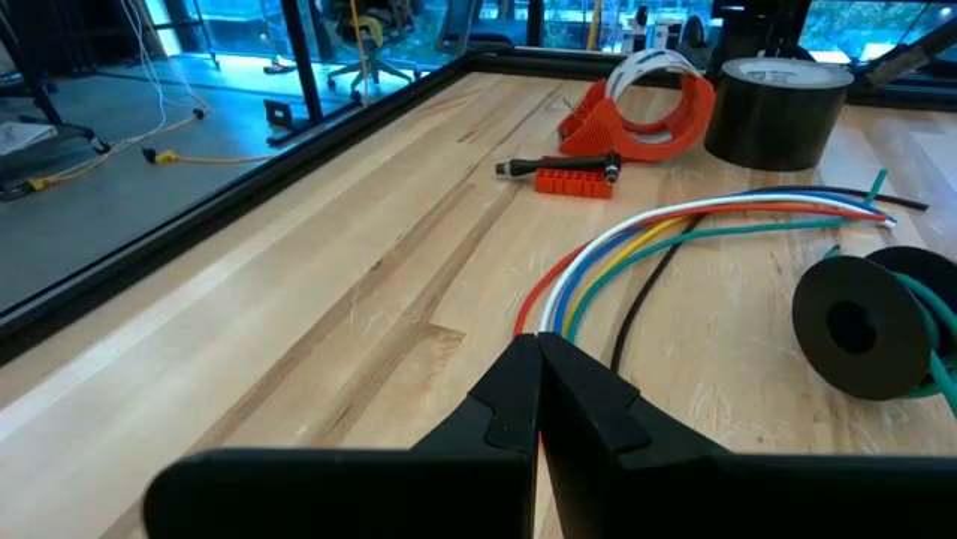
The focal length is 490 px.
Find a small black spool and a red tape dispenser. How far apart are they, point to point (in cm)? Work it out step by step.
Small black spool: pixel (862, 331), depth ≈ 22.4 cm
Red tape dispenser: pixel (595, 134), depth ≈ 43.9 cm
Difference in the image plane ≈ 17.1 cm
Depth difference = 43.9 - 22.4 = 21.5 cm
Distance = √(difference in the image plane² + depth difference²) = √(17.1² + 21.5²) = 27.5 cm
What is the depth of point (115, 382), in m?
0.26
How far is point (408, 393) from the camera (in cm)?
24.7
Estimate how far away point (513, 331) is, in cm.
27.9
